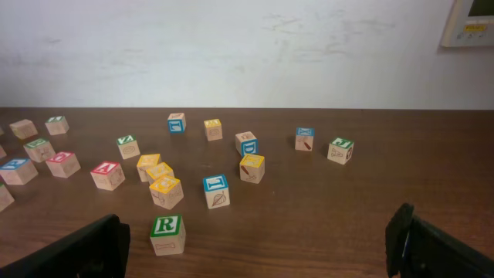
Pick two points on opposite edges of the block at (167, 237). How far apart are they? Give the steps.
Physical size ≈ 4.1 cm
Endpoints: (165, 216), (170, 254)
Size in pixels = √((170 − 165)² + (254 − 216)²) = 38 px
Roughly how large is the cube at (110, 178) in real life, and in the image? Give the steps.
Physical size ≈ 4.3 cm
Endpoints: (100, 164), (116, 187)
Size in pixels = √((116 − 100)² + (187 − 164)²) = 28 px
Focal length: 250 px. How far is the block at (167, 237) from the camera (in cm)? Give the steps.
Depth = focal length × physical size ÷ size in pixels = 250 × 4.1 ÷ 38 = 27.0 cm
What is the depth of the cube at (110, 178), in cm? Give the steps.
Depth = focal length × physical size ÷ size in pixels = 250 × 4.3 ÷ 28 = 38.4 cm
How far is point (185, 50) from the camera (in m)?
0.59
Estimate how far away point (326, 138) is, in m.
0.49
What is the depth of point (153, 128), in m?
0.56
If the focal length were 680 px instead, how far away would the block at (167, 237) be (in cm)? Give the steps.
Depth = focal length × physical size ÷ size in pixels = 680 × 4.1 ÷ 38 = 73.4 cm
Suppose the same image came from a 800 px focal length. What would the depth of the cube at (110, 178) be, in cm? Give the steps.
Depth = focal length × physical size ÷ size in pixels = 800 × 4.3 ÷ 28 = 122.9 cm
